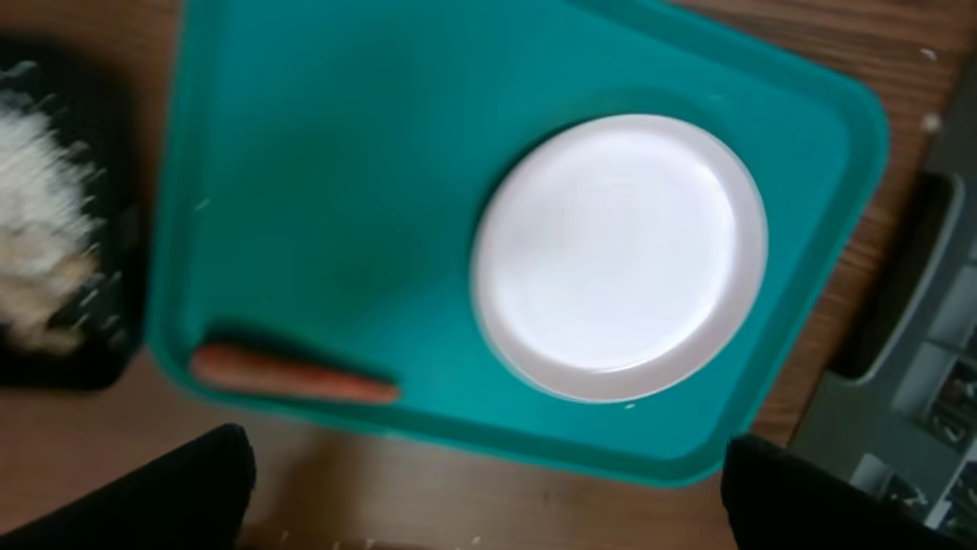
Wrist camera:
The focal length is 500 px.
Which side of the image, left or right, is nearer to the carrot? left
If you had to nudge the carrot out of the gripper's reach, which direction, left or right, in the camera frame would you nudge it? left
